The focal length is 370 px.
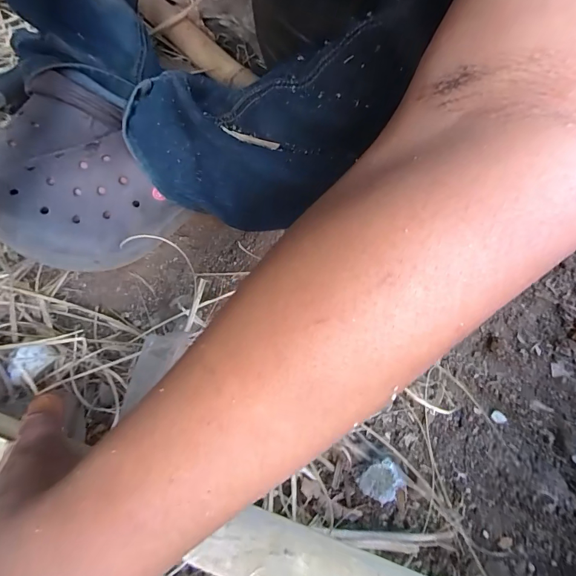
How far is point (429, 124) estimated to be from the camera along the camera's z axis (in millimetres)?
115

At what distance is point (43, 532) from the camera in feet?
0.43

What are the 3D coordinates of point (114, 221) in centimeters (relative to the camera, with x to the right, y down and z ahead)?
(-15.4, -5.9, 32.6)

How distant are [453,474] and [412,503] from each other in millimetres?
37

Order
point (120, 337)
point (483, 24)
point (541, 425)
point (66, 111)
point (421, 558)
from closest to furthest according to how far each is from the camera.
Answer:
point (483, 24), point (421, 558), point (541, 425), point (120, 337), point (66, 111)

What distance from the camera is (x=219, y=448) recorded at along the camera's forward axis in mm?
115

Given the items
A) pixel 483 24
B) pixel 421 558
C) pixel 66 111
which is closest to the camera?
pixel 483 24

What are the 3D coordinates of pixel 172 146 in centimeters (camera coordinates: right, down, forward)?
(-9.6, -11.8, 30.6)

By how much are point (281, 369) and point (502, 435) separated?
0.26 meters

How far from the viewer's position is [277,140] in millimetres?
273

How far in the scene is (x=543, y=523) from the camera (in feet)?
0.80

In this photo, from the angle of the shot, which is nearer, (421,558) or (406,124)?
(406,124)

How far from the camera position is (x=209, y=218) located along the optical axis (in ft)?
1.28

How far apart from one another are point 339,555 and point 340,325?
15.7 centimetres

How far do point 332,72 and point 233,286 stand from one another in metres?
0.20

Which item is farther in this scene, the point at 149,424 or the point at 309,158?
the point at 309,158

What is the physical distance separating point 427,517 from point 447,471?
34 millimetres

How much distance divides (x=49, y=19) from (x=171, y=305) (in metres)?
0.29

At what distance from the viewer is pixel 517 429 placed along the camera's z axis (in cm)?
28.4

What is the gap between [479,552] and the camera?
0.24 m

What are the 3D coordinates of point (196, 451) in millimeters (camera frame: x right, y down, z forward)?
(-29, 52, 117)

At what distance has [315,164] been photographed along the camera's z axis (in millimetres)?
256

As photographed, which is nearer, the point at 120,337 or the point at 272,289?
the point at 272,289
